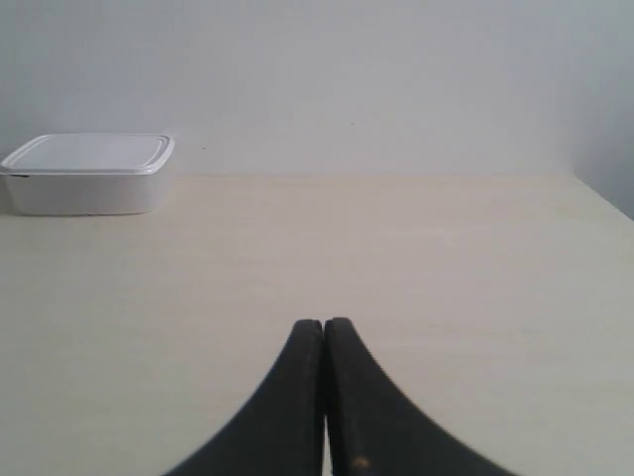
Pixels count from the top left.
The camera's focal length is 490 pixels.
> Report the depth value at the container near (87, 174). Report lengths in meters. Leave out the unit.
0.570
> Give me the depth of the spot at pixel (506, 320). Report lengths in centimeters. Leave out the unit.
43.7
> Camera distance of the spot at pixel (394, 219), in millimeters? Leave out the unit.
604
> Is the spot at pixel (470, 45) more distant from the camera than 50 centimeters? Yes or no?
Yes
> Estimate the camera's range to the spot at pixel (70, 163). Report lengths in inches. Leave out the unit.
23.0
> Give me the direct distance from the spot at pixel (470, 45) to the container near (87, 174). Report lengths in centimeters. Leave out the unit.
50.2
